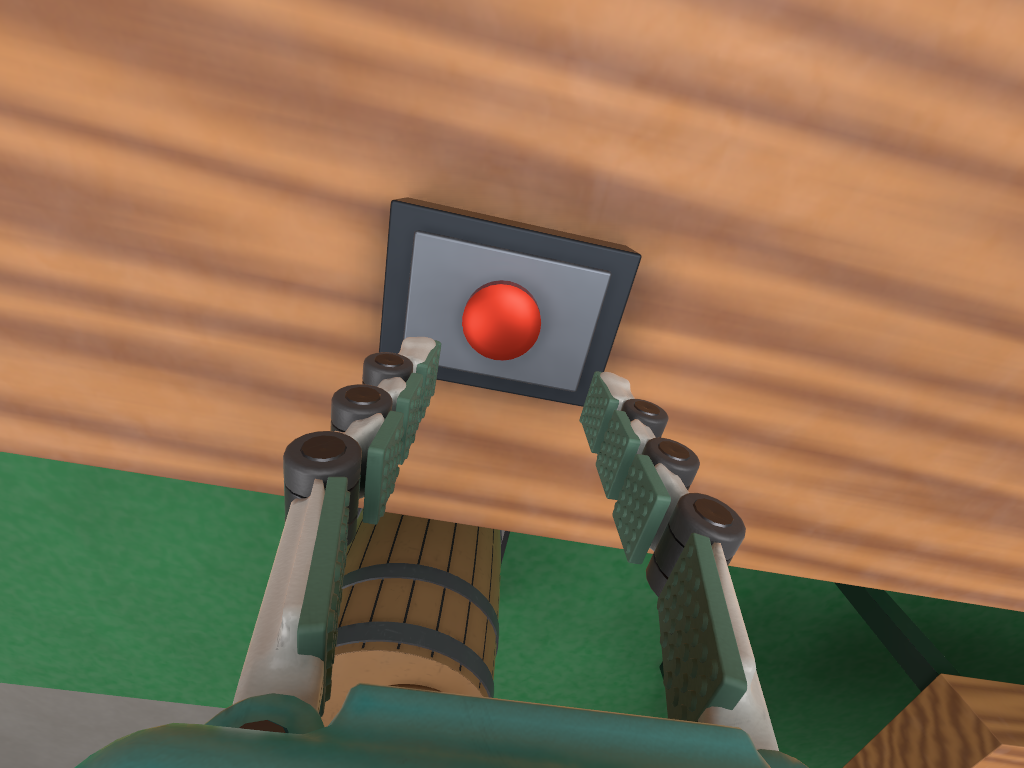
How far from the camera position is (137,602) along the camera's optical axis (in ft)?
5.641

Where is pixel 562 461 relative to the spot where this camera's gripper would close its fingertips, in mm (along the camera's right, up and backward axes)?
(40, -55, -192)

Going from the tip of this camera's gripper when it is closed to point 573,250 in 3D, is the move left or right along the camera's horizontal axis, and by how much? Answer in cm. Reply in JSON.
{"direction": "right", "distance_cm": 3.3}

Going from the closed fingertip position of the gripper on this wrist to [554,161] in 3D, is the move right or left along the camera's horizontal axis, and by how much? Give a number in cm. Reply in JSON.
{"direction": "right", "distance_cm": 2.4}

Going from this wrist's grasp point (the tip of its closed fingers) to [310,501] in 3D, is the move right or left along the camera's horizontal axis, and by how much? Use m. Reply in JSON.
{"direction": "left", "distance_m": 0.037}

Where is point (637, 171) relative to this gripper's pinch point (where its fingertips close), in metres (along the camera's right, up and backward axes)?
(0.073, 0.132, -0.103)

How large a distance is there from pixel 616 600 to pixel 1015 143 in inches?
70.02

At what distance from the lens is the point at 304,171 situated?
0.830 ft

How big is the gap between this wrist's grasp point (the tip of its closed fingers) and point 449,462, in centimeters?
20.7

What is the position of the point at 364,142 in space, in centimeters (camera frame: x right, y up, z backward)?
(-8.4, 13.8, -24.6)

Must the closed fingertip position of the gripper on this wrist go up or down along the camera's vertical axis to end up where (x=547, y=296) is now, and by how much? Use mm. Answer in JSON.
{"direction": "up", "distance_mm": 56}

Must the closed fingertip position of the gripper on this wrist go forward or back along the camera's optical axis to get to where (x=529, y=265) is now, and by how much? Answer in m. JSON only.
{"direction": "forward", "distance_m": 0.085}

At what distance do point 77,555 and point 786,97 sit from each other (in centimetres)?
238.2

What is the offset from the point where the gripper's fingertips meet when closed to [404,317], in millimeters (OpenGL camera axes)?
(-64, 46, -104)

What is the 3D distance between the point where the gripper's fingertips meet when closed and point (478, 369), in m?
0.115

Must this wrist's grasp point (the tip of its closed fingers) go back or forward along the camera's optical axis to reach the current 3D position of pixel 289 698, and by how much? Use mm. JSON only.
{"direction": "back", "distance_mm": 101}

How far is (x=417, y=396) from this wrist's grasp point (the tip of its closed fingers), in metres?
0.036

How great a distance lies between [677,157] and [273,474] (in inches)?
14.46

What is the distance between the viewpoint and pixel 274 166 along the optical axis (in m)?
0.252

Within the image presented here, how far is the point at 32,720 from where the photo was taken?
2097 mm
